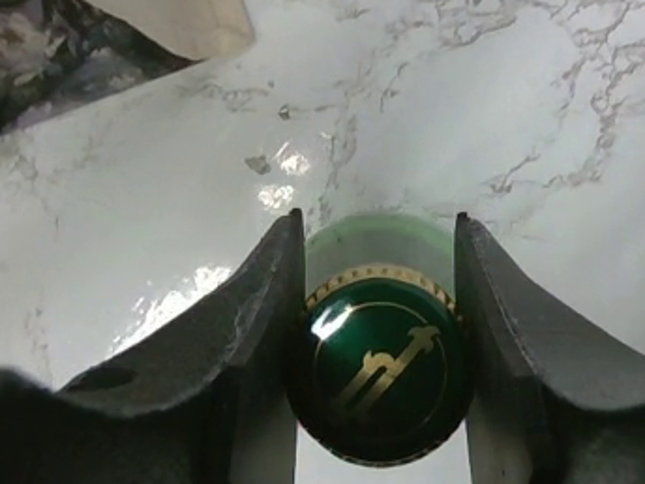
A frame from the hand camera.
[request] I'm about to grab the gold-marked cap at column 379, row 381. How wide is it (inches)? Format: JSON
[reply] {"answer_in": 0.8}
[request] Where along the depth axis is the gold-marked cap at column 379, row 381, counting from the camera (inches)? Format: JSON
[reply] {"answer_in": 4.0}
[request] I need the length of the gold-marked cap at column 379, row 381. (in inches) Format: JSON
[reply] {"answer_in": 1.1}
